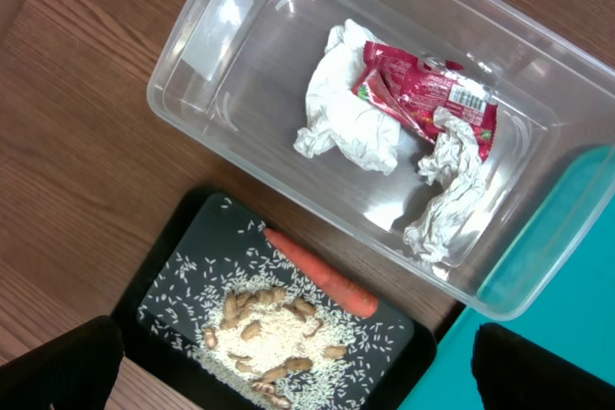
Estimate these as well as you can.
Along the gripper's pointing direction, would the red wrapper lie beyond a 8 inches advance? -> yes
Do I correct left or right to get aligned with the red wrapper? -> Pretty sure it's right.
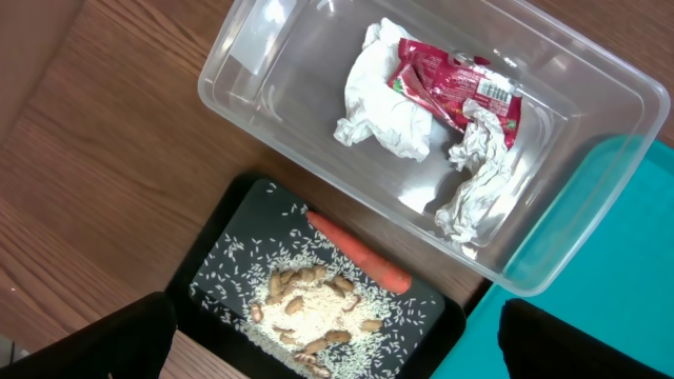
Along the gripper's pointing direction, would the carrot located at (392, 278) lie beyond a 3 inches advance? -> yes
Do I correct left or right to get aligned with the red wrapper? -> Pretty sure it's right.
